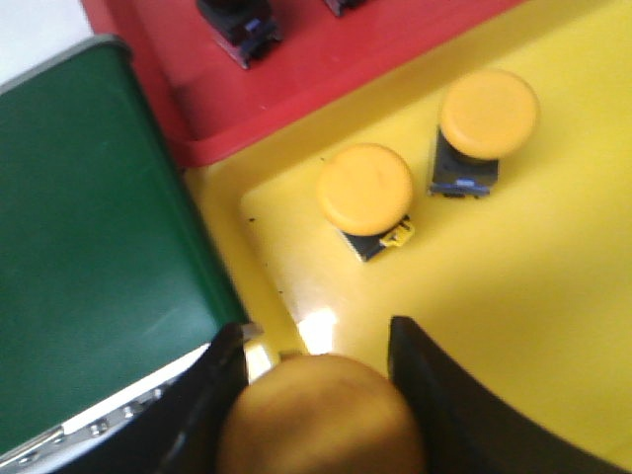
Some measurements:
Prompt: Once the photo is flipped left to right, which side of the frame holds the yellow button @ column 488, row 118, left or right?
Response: left

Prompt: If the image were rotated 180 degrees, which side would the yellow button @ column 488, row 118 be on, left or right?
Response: left

